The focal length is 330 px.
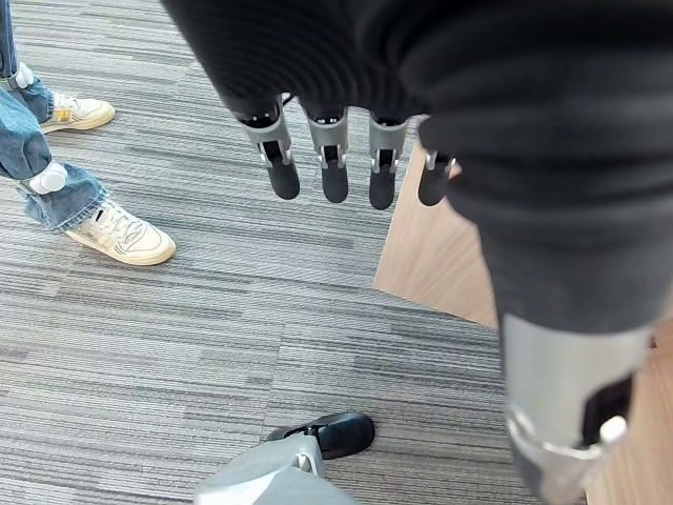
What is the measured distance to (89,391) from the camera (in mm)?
541

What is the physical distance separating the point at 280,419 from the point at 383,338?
8.73 inches

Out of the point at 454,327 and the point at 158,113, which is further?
the point at 158,113

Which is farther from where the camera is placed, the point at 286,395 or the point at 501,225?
the point at 286,395

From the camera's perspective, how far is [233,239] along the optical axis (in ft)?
2.284

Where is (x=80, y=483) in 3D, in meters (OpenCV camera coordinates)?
(-0.388, 0.310, 0.485)

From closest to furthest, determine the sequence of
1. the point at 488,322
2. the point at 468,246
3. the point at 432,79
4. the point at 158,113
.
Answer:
the point at 432,79 < the point at 468,246 < the point at 488,322 < the point at 158,113

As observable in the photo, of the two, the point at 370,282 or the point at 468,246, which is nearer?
the point at 468,246

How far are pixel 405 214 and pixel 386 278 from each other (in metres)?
0.164

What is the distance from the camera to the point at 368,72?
68 mm

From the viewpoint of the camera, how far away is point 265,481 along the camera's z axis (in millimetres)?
276

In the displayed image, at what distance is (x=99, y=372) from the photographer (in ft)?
1.819

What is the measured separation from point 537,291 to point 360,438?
518 millimetres

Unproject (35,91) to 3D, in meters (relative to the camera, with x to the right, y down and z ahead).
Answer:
(-0.673, -0.397, 0.712)

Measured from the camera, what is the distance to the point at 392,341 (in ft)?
1.975

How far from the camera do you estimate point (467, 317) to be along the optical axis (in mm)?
613

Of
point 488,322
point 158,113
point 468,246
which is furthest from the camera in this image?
point 158,113

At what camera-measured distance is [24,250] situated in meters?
0.653

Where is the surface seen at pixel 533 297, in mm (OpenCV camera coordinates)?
(37, 5, 64)

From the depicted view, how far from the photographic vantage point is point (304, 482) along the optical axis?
10.92 inches

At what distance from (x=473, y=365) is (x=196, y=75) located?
103.8cm

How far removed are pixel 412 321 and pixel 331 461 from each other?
0.891ft

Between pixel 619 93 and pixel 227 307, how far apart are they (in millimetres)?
639
